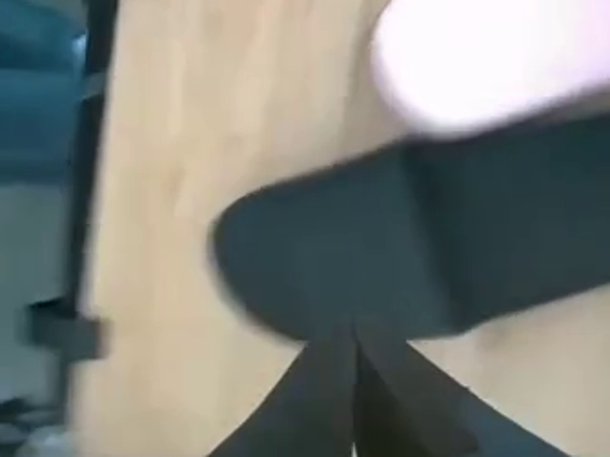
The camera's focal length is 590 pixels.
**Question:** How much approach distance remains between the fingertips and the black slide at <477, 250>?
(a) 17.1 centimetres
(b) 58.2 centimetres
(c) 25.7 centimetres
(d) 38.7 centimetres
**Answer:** a

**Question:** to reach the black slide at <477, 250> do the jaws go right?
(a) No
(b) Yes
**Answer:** b

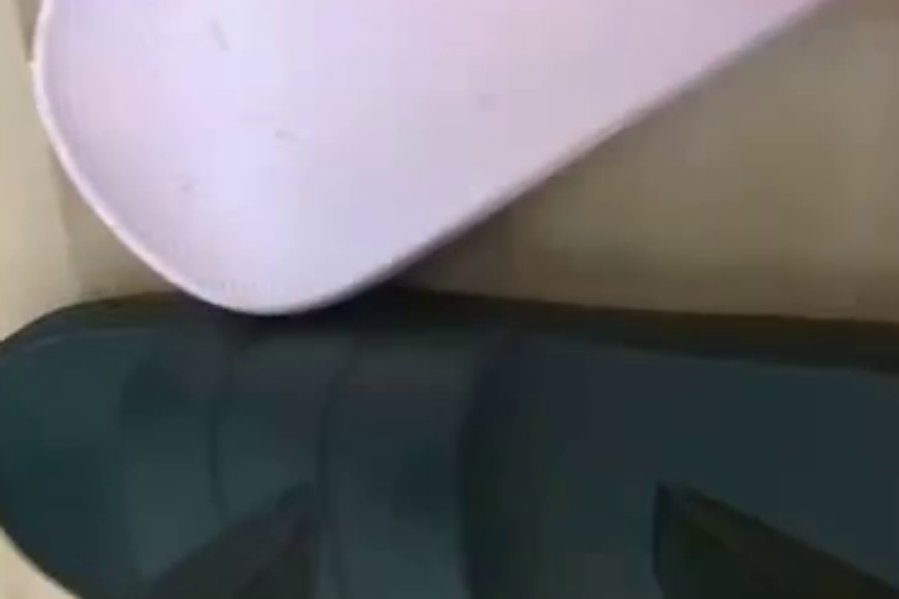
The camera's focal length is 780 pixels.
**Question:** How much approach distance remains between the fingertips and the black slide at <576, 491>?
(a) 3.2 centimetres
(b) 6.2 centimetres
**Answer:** a

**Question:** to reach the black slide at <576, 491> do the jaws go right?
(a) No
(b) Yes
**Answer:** b

